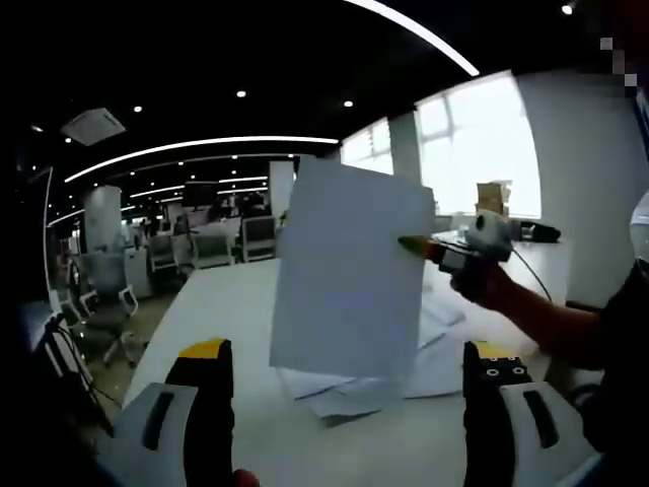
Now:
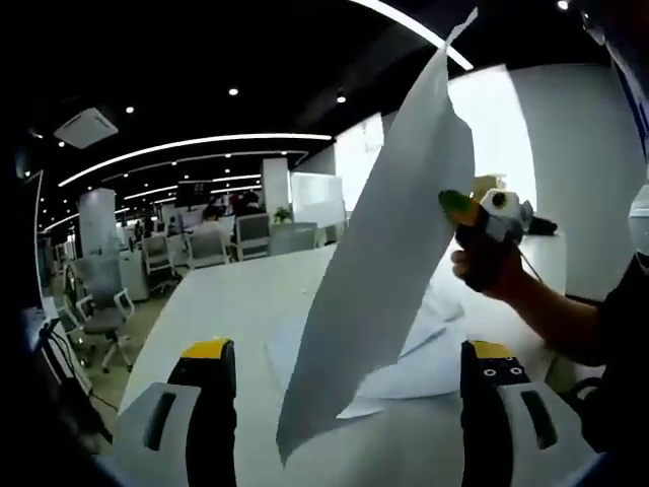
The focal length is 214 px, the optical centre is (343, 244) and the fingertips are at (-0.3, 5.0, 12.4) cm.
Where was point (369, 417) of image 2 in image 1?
[371, 415]
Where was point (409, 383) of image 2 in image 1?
[412, 383]
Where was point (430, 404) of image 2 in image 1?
[432, 403]
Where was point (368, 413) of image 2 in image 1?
[370, 411]
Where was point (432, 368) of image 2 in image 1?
[434, 369]
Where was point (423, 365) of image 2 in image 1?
[425, 366]
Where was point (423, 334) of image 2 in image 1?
[425, 337]
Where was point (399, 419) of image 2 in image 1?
[400, 417]
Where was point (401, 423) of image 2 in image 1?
[402, 421]
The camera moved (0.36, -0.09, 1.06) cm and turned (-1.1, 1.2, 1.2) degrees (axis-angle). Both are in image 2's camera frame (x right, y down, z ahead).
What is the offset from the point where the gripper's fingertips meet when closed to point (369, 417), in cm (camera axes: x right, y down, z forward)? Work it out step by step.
In image 1: (371, 415)
Lens distortion: large, but it mostly cancels out here
Corrected for the turn = (371, 415) rotated by (1.1, -1.2, -1.2) degrees = (370, 407)
Disparity in y = 407 - 417 = -10 px
Pixels from centre = 407 - 244 = 163 px
Depth = (focal length · move down - pixels from centre · move ahead) / disparity = (214 · (-0.09) - 163 · 1.06) / (-10) = (-19.26 - 172.78) / (-10) = -192.04 / (-10) = 19.2 cm
Right of the camera ≈ 3.1 cm
Down from the camera ≈ 20.7 cm
Offset = (right, down, depth) - fingertips = (3.1, 20.7, 19.2) - (-0.3, 5.0, 12.4) = (3.4, 15.7, 6.8) cm
Between the fingers? no
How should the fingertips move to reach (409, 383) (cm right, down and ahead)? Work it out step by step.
In image 1: (412, 383)
Lens distortion: too large to triangulate
Depth by eye ≈ 22.8 cm
Right of the camera ≈ 8.6 cm
Down from the camera ≈ 18.2 cm
Offset = (right, down, depth) - fingertips = (8.6, 18.2, 22.8) - (-0.3, 5.0, 12.4) = (8.9, 13.2, 10.4) cm
Between the fingers? no
